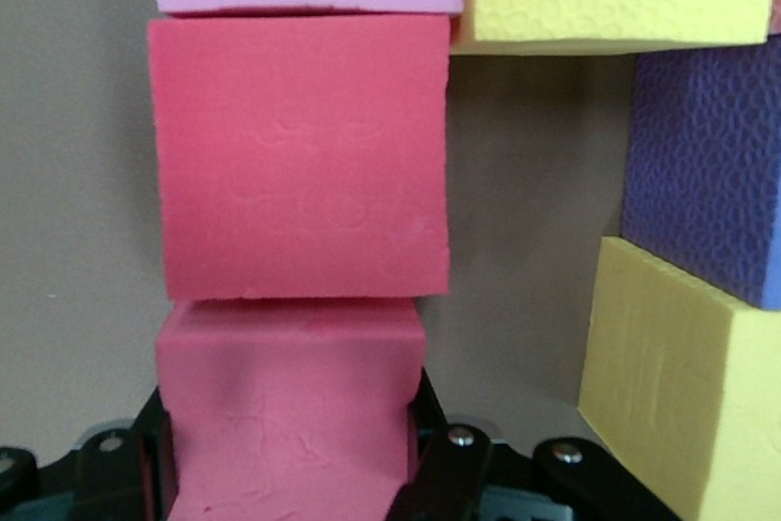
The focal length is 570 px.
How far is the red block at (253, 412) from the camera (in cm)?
12.9
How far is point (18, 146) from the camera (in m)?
0.175
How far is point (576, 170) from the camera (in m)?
0.181
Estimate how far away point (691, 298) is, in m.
0.140
